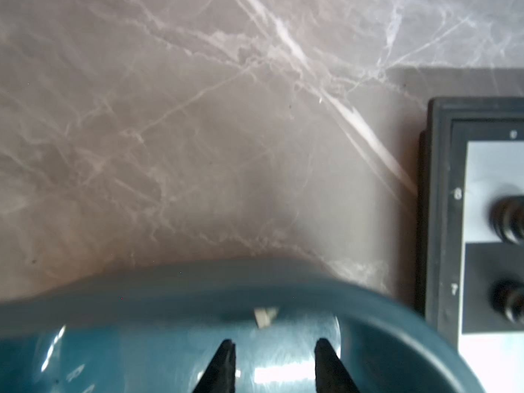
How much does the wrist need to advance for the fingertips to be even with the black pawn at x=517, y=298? 0.3 inches or so.
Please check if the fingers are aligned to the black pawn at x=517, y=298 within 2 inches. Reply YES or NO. NO
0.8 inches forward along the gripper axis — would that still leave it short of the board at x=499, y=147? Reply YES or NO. YES
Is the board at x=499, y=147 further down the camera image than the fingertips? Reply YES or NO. NO.
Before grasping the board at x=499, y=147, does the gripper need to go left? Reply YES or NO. NO
